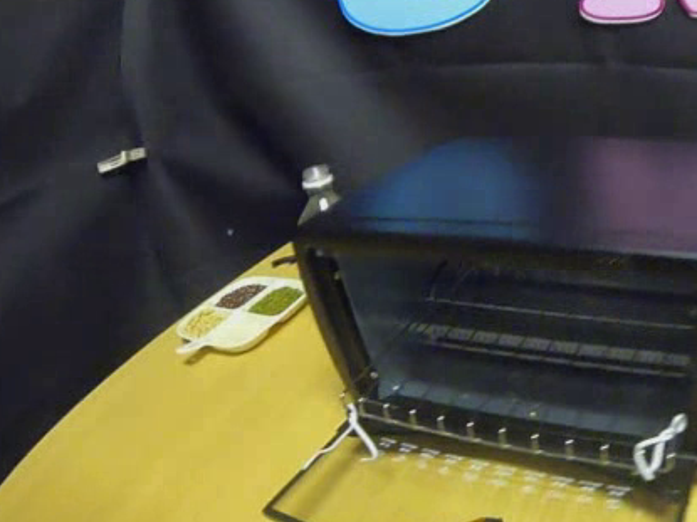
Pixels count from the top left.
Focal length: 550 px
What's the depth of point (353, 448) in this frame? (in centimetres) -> roughly 42.5 centimetres
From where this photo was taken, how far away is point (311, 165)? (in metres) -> roughly 0.948 metres
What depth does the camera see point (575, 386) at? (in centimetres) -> roughly 36.7 centimetres
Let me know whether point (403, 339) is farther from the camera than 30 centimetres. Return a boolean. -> true
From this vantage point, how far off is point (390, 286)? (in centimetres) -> roughly 43.7 centimetres
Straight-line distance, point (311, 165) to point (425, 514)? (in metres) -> roughly 0.724 metres
